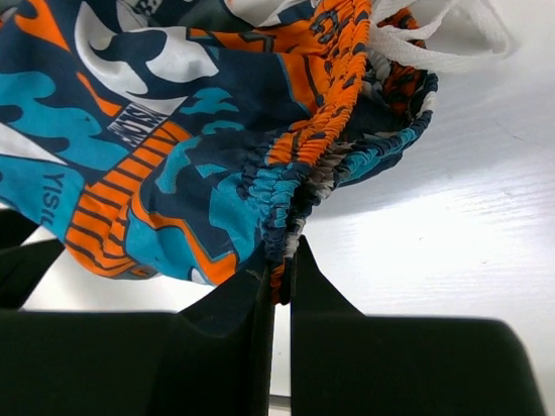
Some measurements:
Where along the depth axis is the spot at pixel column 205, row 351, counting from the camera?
4.6 cm.
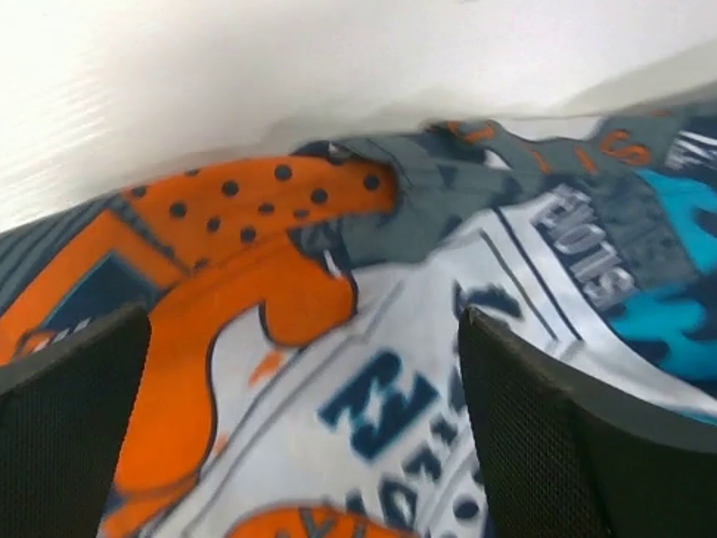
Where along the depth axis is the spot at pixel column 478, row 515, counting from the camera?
24.7 cm.
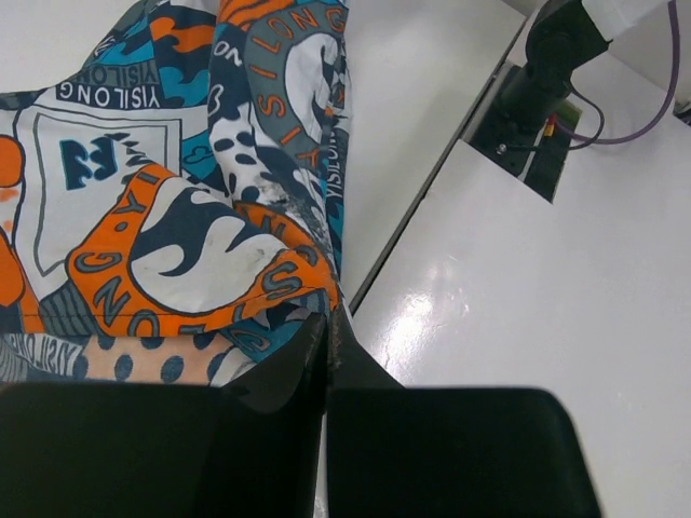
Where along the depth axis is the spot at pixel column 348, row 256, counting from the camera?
37.5 cm.
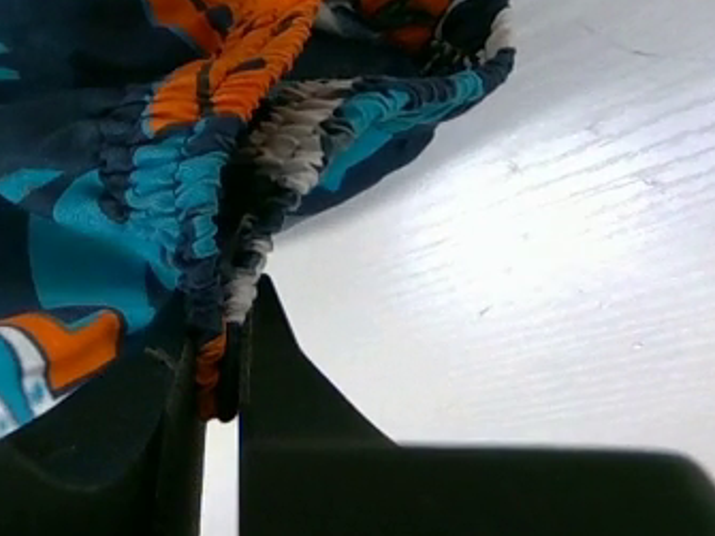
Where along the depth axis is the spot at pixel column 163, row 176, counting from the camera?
12.8 cm.
